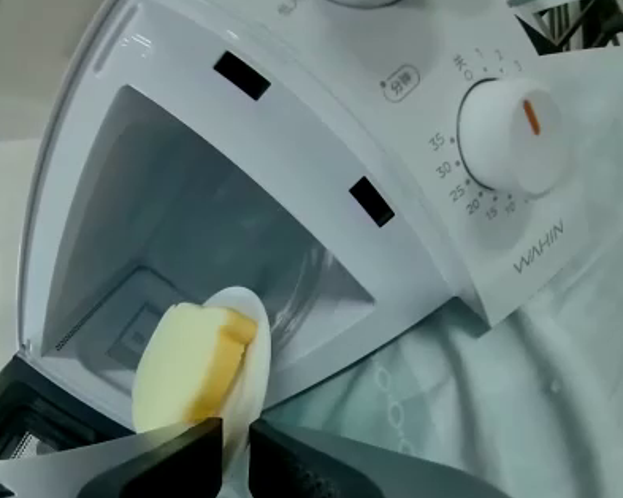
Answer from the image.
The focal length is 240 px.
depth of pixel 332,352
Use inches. 6.2 inches
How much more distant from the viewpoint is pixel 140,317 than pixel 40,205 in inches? 8.7 inches
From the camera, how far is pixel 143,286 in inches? 13.4 inches
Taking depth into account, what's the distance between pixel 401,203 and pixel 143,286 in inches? 16.0 inches
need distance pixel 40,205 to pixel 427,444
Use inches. 10.2 inches
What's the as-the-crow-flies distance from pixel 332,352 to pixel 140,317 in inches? 12.9 inches
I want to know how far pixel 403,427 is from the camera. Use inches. 4.6 inches
